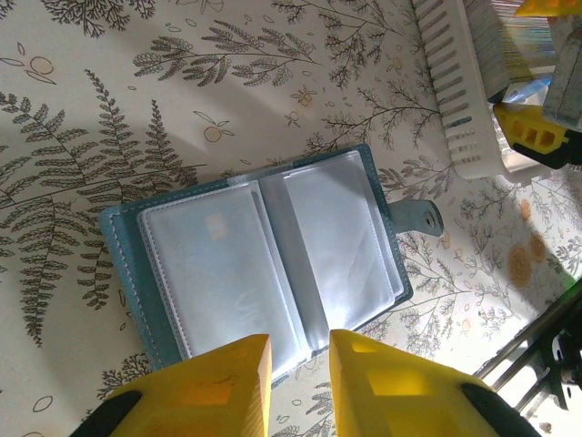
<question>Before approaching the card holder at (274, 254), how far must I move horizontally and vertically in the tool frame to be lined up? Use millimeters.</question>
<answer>Left by 12 mm; down by 20 mm</answer>
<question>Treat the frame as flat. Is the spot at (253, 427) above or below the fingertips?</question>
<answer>Below</answer>
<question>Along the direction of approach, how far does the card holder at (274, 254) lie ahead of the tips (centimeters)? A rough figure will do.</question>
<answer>8 cm</answer>
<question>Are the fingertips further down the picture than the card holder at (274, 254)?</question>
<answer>Yes</answer>
